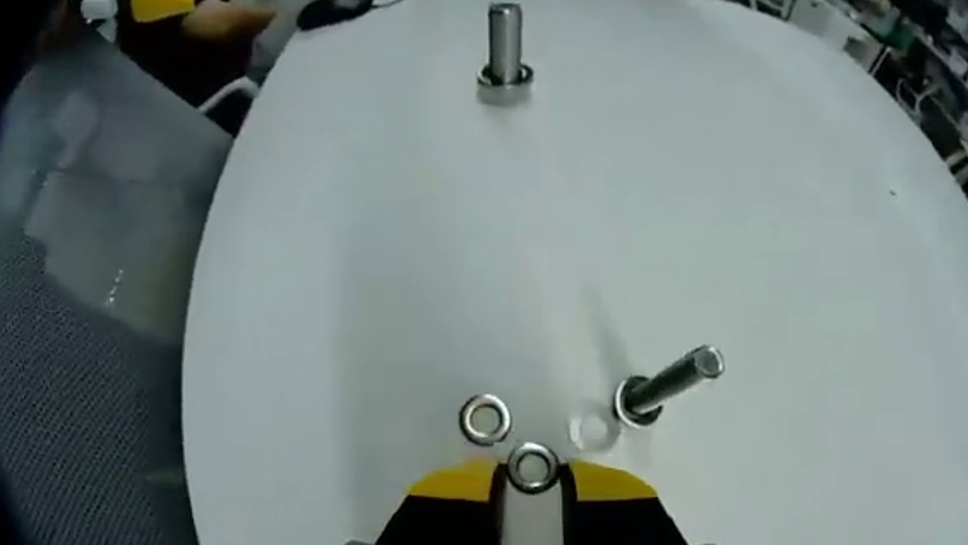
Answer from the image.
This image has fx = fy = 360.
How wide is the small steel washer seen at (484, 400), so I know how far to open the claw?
1.9 cm.
